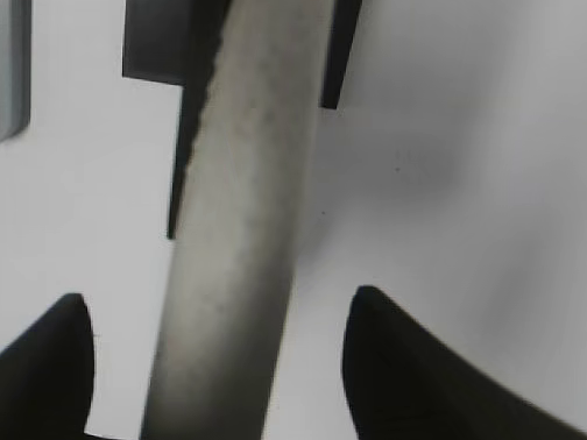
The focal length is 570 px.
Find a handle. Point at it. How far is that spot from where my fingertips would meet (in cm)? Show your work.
Where the fingertips would meet: at (220, 337), depth ≈ 12.1 cm
Handle: at (246, 170), depth ≈ 7.5 cm
Ahead = object depth - fingertip depth = 7.5 - 12.1 = -4.6 cm
Right of the fingertips ≈ 0.4 cm
Down from the fingertips ≈ -3.2 cm
Total distance = √(ahead² + right² + down²) = √((-4.6)² + 0.4² + (-3.2)²) = 5.6 cm
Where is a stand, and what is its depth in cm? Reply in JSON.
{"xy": [157, 18], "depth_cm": 19.2}
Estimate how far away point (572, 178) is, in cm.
22.2
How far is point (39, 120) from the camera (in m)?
0.215
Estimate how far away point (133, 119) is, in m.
0.214
